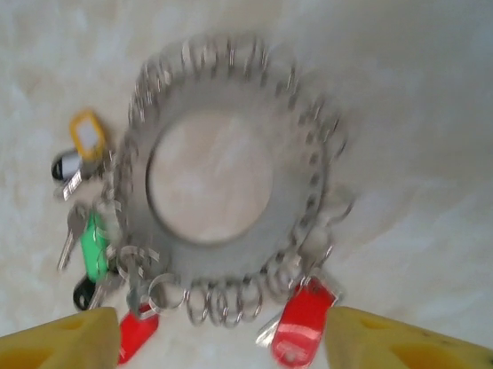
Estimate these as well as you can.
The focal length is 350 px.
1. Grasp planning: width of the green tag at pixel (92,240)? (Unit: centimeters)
2.0 centimeters
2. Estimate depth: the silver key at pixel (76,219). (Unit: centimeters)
25.6 centimeters
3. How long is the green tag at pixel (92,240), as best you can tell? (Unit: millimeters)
43 millimeters
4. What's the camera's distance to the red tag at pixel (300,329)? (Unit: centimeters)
17.7 centimeters
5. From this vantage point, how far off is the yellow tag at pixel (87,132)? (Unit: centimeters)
25.4 centimeters
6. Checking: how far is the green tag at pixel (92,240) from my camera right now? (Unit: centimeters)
24.0 centimeters
